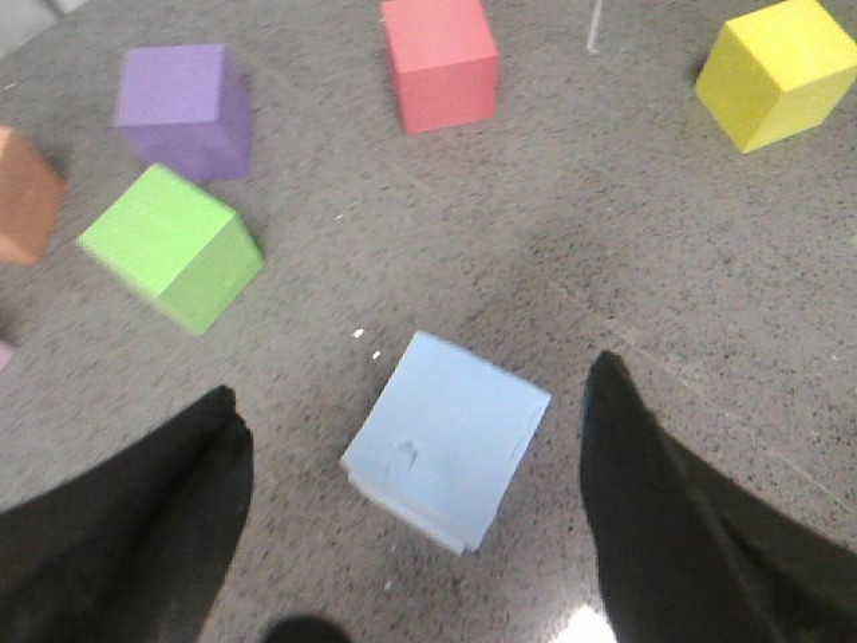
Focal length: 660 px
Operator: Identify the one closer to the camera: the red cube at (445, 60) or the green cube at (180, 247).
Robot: green cube
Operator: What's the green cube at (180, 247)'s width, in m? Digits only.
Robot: 0.08
